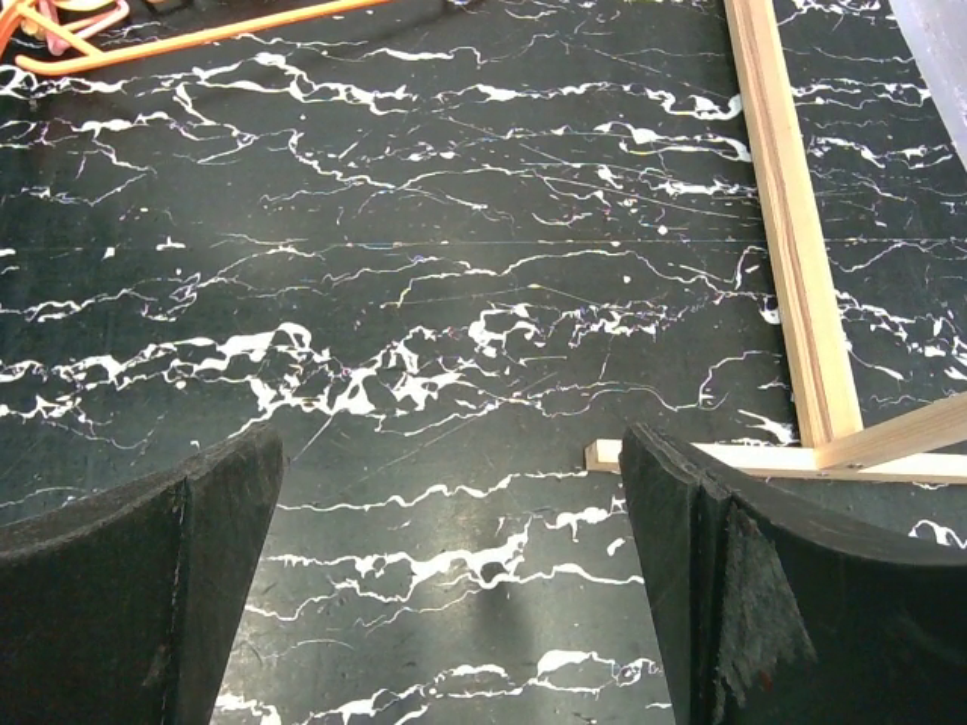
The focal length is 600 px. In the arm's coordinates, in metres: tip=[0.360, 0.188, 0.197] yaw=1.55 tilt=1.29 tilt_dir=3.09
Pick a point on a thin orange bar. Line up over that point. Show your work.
Thin orange bar: pixel (106, 59)
Spot straight below the gripper: (425, 535)
Error right in the image ≈ -0.210 m
Error up in the image ≈ 0.281 m
Image right, in the arm's axes = (cos(yaw), sin(yaw)) = (cos(1.55), sin(1.55)) = (0.021, 1.000)
Image up, in the arm's axes = (-sin(yaw), cos(yaw)) = (-1.000, 0.021)
Move = error right × image right + error up × image up = -0.210 × (0.021, 1.000) + 0.281 × (-1.000, 0.021) = (-0.285, -0.204) m
Goal = tip + move = (0.360, 0.188) + (-0.285, -0.204) = (0.075, -0.016) m
Distance to move = √((-0.285)² + (-0.204)²) = 0.350 m
Lined up to begin with (within 0.02 m)? 0.350 ≥ 0.02, so no
